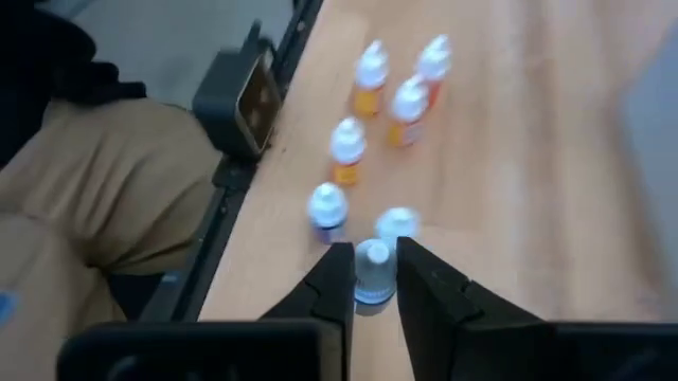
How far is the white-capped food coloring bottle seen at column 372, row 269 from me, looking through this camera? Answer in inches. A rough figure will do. 4 in
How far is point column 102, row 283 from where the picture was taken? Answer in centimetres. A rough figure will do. 43 cm
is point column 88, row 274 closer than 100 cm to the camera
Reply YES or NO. YES
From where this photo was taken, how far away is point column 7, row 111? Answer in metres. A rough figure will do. 0.36 m
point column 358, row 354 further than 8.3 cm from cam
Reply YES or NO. YES
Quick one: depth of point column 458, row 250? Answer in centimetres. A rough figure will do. 19 cm
